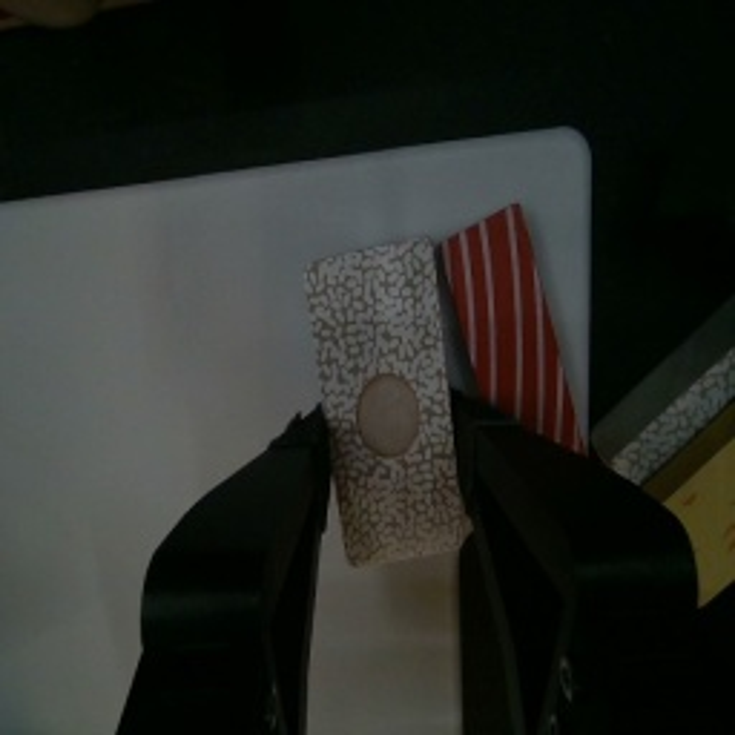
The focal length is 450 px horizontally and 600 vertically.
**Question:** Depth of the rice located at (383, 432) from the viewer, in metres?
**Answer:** ~0.129 m

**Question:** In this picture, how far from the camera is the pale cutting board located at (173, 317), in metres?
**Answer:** ~0.163 m

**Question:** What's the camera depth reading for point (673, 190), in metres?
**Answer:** ~0.131 m

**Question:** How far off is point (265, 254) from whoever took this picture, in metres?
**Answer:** ~0.154 m

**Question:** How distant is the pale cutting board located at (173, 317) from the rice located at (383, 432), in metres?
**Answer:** ~0.087 m

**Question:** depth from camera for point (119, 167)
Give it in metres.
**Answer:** ~0.160 m

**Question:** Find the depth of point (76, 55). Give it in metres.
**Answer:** ~0.157 m

